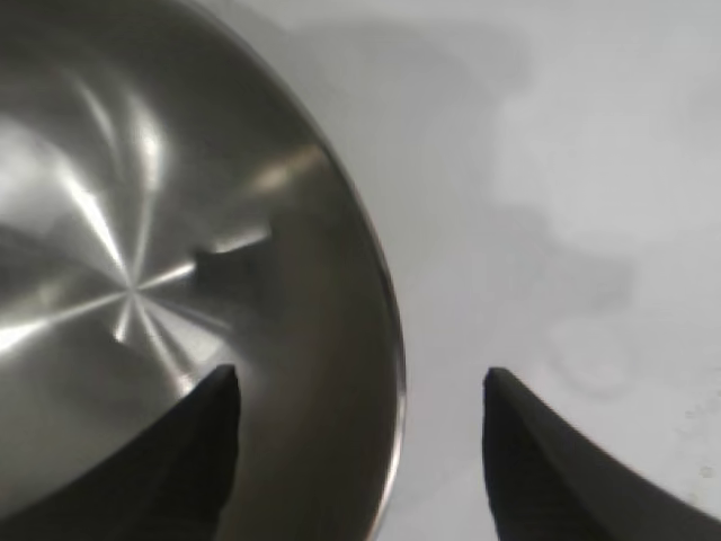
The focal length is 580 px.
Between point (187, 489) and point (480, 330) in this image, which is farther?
point (480, 330)

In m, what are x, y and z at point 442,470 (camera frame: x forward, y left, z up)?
(0.250, -0.034, -0.092)

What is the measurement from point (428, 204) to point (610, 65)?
0.264 ft

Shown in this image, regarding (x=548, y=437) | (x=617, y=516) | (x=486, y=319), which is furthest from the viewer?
(x=486, y=319)

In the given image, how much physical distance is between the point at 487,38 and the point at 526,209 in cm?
6.4

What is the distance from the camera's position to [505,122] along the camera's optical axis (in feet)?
0.71

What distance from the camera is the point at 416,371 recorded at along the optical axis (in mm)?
241

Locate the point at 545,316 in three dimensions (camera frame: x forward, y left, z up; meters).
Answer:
(0.230, -0.072, -0.023)

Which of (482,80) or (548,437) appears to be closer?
(548,437)

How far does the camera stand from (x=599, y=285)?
22.6 cm

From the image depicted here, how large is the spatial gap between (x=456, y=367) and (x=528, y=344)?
3.1 cm

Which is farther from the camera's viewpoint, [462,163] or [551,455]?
[462,163]

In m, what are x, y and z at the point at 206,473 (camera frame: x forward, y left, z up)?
(0.098, 0.027, -0.036)

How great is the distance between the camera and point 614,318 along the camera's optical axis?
0.23 metres

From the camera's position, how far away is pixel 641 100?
21.0 cm

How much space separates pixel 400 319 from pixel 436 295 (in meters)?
0.02

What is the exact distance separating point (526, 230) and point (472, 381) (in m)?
0.07

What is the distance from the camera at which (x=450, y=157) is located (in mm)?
220

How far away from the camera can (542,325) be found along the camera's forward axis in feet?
0.76

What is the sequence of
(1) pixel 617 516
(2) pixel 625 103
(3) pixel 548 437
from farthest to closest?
(2) pixel 625 103
(3) pixel 548 437
(1) pixel 617 516

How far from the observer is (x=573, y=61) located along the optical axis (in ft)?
0.69

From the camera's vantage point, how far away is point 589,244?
0.730 feet

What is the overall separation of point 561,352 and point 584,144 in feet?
0.27
